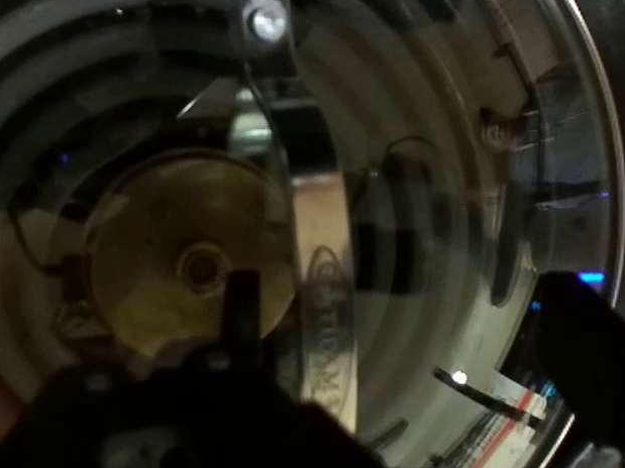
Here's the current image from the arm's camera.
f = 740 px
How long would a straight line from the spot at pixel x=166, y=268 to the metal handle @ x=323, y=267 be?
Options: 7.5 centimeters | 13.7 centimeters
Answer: 7.5 centimeters
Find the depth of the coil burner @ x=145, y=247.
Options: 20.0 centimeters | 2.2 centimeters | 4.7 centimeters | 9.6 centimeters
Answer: 20.0 centimeters
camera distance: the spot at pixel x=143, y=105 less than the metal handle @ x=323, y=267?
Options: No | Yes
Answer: No
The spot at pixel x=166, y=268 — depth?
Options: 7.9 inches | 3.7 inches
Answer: 7.9 inches
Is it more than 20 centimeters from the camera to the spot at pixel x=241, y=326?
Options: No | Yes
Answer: No
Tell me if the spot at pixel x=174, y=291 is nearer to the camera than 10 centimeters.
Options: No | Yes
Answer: No
